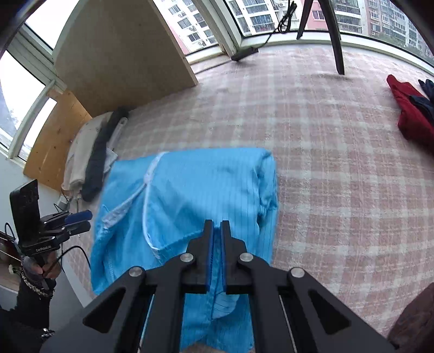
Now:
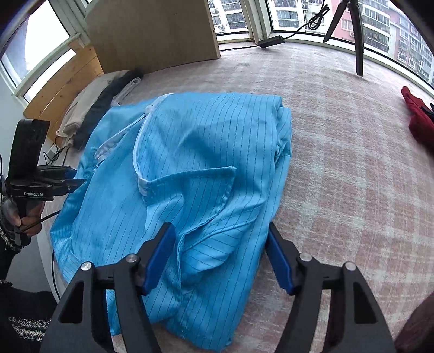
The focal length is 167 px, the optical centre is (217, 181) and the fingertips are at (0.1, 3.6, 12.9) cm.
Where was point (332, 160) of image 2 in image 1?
[318, 197]
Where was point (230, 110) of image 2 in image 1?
[216, 178]
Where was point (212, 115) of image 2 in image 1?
[201, 183]
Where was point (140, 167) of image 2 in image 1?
[151, 236]
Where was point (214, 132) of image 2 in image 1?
[205, 202]
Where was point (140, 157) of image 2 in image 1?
[150, 227]
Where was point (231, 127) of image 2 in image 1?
[218, 198]
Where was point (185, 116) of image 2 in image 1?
[178, 186]
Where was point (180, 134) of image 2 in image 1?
[177, 203]
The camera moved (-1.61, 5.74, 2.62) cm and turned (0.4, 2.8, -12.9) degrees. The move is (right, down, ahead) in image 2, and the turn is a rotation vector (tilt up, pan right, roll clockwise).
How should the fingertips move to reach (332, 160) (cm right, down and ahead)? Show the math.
Same point in image 1: (318, 197)
Lens distortion: too large to triangulate
Estimated depth ≈ 12.4 cm
Right of the camera ≈ 10.5 cm
Down from the camera ≈ -1.9 cm
Offset = (right, down, depth) − fingertips = (10.5, -1.9, 12.4) − (0.1, 3.6, 12.9) = (10.4, -5.5, -0.5) cm
Is that point where the fingertips would close? no
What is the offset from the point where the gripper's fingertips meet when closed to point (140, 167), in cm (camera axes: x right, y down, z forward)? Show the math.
Same point in image 1: (151, 236)
Lens distortion: too large to triangulate
Estimated depth ≈ 12.1 cm
Right of the camera ≈ -6.1 cm
Down from the camera ≈ -1.1 cm
Offset = (right, down, depth) − fingertips = (-6.1, -1.1, 12.1) − (0.1, 3.6, 12.9) = (-6.2, -4.7, -0.8) cm
Is that point where the fingertips would close? no
